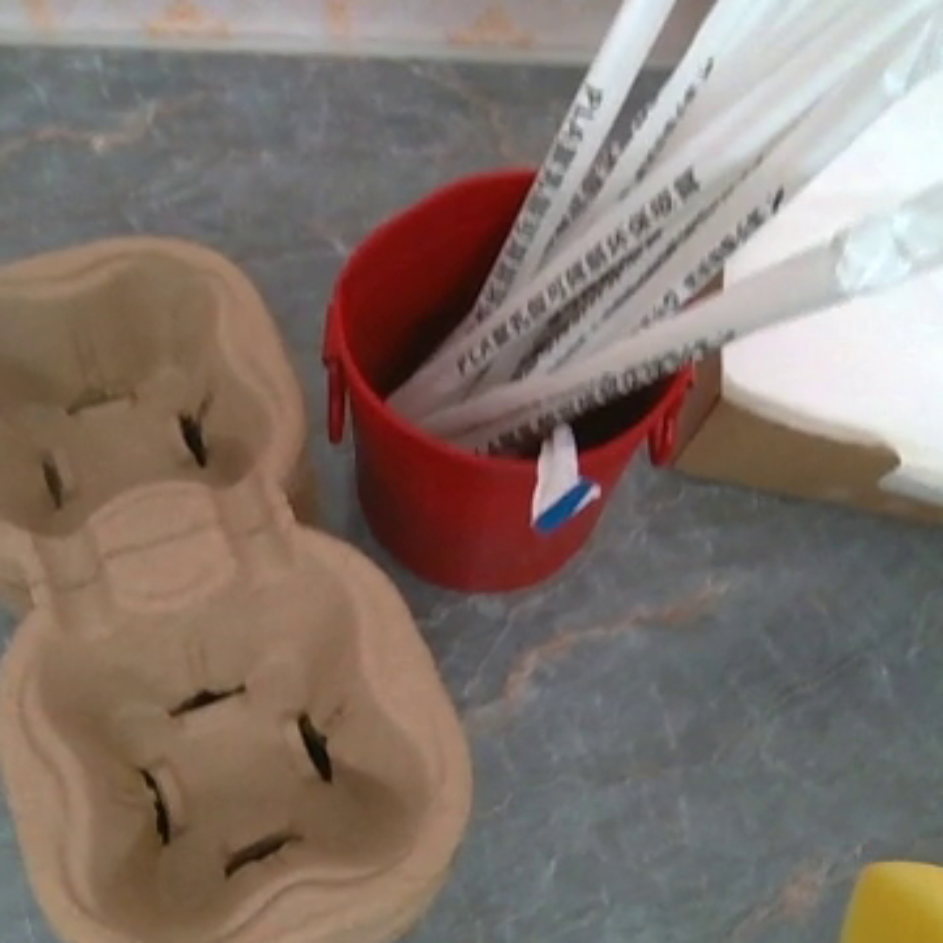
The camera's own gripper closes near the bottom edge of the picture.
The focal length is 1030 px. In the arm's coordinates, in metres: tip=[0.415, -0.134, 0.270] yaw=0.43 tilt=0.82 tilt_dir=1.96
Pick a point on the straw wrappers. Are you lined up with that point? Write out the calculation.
Straw wrappers: at (683, 163)
Spot straight below the gripper: (358, 922)
Error right in the image ~ 0.082 m
Error up in the image ~ 0.175 m
Image right, in the arm's axes = (cos(yaw), sin(yaw)) = (cos(0.43), sin(0.43)) = (0.909, 0.417)
Image up, in the arm's axes = (-sin(yaw), cos(yaw)) = (-0.417, 0.909)
Move = error right * image right + error up * image up = 0.082 * (0.909, 0.417) + 0.175 * (-0.417, 0.909) = (0.002, 0.193) m
Target = tip + move = (0.415, -0.134) + (0.002, 0.193) = (0.417, 0.059) m
Length of the move = sqrt(0.002**2 + 0.193**2) = 0.193 m
Lined up (within 0.02 m)? 0.193 >= 0.02, so no
